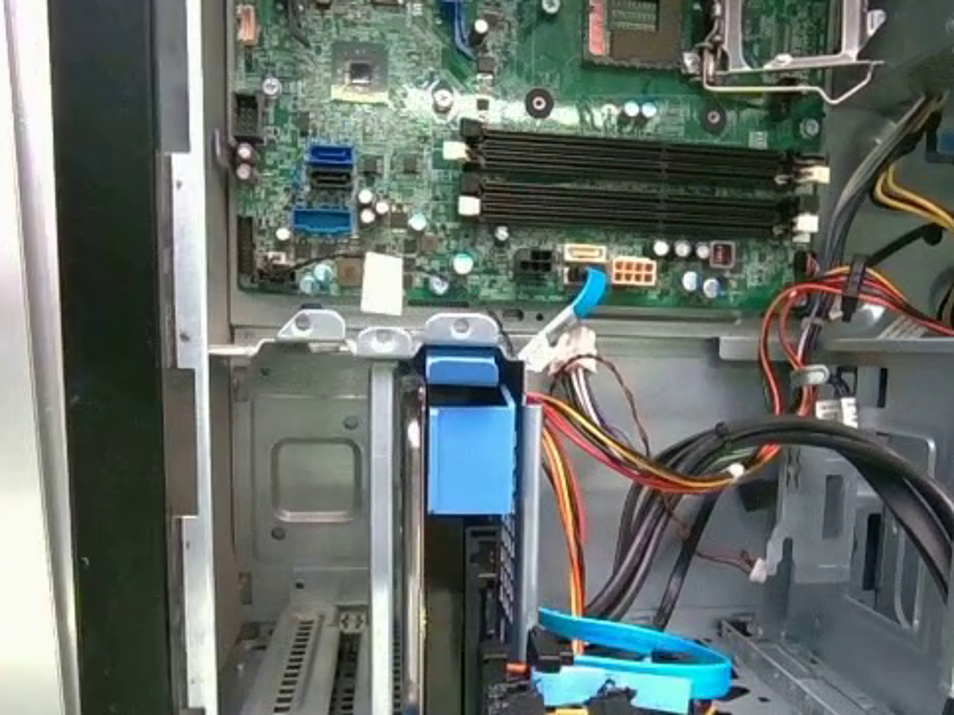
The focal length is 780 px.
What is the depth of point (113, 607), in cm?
16.5
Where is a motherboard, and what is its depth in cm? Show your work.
Position in the image: (464, 130)
Opposite edges: (233, 135), (818, 135)
Size in the image = 818 - 233 = 585 px
Real size ≈ 24.5 cm
Distance = focal length * real size / size in the image = 780 * 24.5 / 585 = 32.7 cm
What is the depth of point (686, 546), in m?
0.366
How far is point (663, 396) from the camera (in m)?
0.358
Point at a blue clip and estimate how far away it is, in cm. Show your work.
Position in the image: (665, 686)
Opposite edges: (574, 660), (731, 677)
Size in the image = sqrt((731 - 574)^2 + (677 - 660)^2) = 158 px
Real size ≈ 3.9 cm
Distance = focal length * real size / size in the image = 780 * 3.9 / 158 = 19.3 cm
